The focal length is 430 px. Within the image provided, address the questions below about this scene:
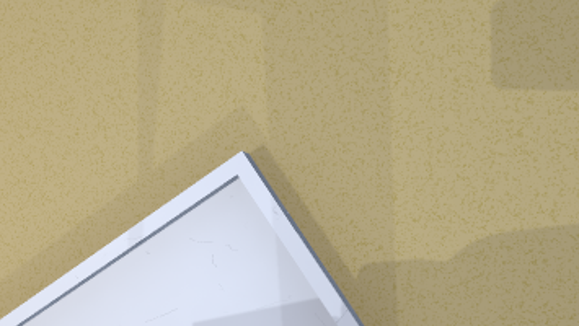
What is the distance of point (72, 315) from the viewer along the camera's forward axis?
207 millimetres

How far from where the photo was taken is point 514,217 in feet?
0.666

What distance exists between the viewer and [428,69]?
0.680 feet

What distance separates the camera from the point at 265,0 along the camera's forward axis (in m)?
0.212

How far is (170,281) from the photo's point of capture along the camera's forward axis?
205 millimetres

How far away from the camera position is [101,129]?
21.3 centimetres

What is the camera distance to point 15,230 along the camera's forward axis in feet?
0.699

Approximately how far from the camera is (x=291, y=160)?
208mm

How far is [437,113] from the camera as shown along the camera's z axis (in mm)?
206
